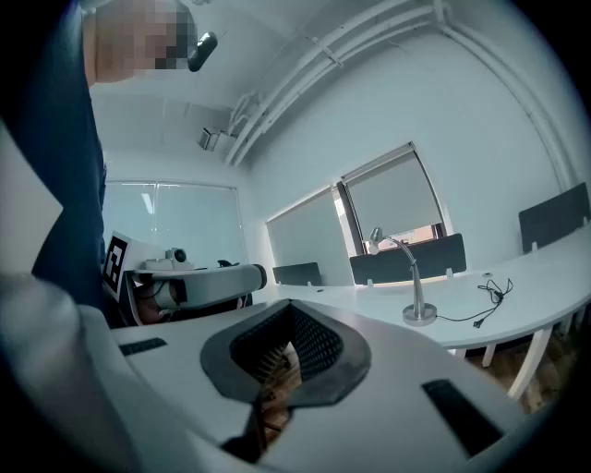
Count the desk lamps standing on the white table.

One desk lamp

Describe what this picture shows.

A fisheye view of a white-walled room with pipes along the ceiling, a person in dark clothing on the left, and a curved white table holding a silver desk lamp.

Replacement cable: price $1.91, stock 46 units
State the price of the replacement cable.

$1.91

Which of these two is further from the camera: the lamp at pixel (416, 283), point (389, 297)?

Point (389, 297)

